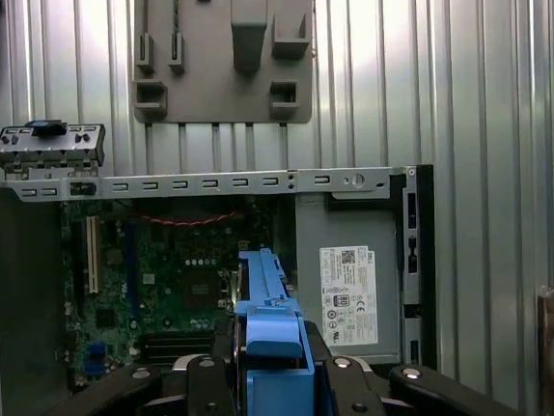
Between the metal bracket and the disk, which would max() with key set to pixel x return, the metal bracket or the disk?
The disk

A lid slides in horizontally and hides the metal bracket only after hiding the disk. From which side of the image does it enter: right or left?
Right

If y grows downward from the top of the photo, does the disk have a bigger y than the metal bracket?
Yes

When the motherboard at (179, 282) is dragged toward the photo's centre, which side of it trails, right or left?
Left

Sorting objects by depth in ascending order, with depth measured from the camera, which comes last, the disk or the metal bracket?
The metal bracket

